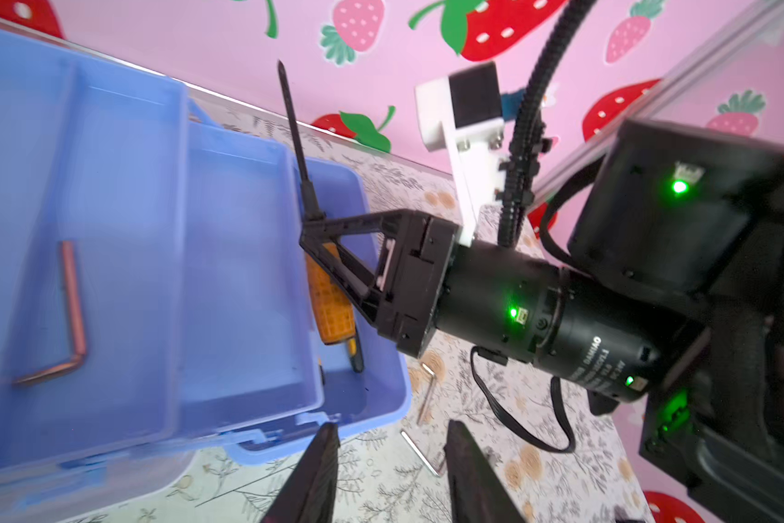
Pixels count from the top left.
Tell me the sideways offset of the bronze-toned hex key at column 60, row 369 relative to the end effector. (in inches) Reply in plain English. The sideways correction needed to align the end effector with the bronze-toned hex key at column 60, row 369 is 6.2 in to the left.
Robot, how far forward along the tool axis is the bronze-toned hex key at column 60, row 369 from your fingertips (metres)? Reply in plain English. For the fingertips to be even with the bronze-toned hex key at column 60, row 369, the arm must advance 0.049 m.
